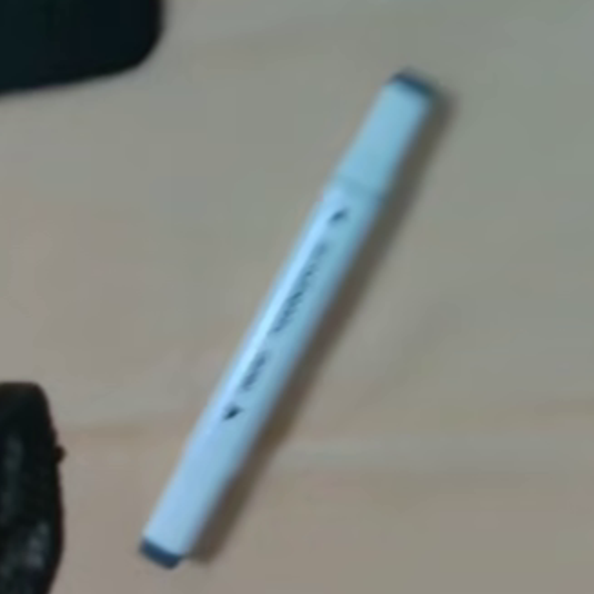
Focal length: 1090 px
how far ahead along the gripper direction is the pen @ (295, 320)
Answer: Approx. 6.3 inches.
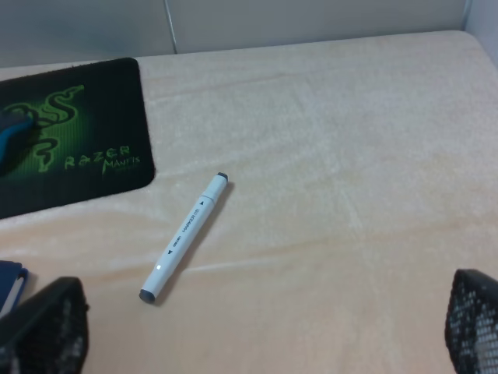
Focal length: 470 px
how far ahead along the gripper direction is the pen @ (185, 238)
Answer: Approx. 10.9 inches.
